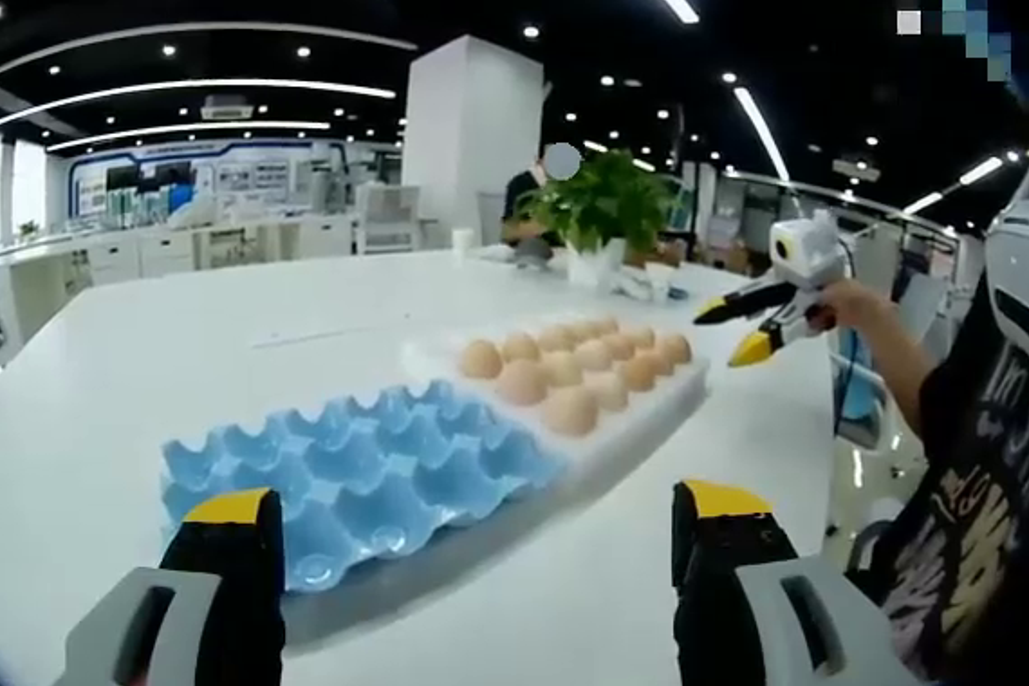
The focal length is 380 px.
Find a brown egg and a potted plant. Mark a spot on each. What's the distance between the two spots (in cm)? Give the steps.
Brown egg: pixel (520, 385), depth ≈ 30.3 cm
Potted plant: pixel (609, 212), depth ≈ 75.4 cm
Offset in the image plane ≈ 37.2 cm
Depth offset = 75.4 − 30.3 = 45.1 cm
Total distance = √(offset in the image plane² + depth offset²) = √(37.2² + 45.1²) = 58.5 cm
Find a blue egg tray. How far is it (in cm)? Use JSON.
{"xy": [392, 470], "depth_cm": 20.2}
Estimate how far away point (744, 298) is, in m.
0.362
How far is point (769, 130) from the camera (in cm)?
363.0
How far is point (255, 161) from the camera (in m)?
5.081
